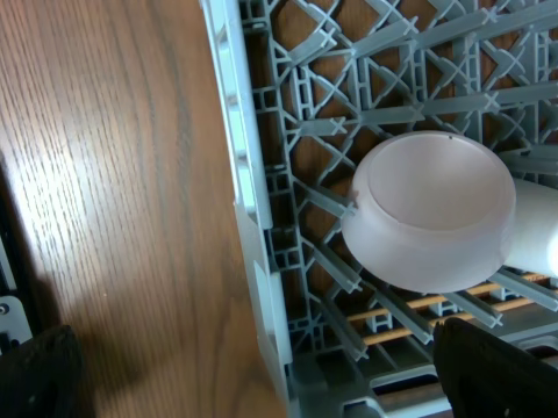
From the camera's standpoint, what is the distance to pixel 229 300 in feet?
1.102

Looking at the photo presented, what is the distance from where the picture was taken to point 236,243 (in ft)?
1.073

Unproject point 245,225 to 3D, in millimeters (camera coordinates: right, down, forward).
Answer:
(-26, 13, 290)

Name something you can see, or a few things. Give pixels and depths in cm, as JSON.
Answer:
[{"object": "grey dish rack", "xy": [365, 94], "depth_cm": 31.3}]

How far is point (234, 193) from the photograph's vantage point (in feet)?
1.044

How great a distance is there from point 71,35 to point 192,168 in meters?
0.134

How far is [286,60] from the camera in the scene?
0.953ft

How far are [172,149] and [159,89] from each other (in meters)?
0.047

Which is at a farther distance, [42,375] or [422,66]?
[422,66]

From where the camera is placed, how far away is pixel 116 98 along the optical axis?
0.937 feet

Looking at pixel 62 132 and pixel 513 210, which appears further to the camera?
pixel 62 132

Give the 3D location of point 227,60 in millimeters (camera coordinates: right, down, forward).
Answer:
(-33, -92, 233)

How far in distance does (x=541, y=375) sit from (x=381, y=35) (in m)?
0.244

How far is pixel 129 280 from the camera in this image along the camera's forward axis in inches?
12.34

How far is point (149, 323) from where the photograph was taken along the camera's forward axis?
324 mm

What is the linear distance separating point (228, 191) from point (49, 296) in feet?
0.572

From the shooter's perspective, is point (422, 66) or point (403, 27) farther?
point (422, 66)

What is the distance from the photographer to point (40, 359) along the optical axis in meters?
0.077
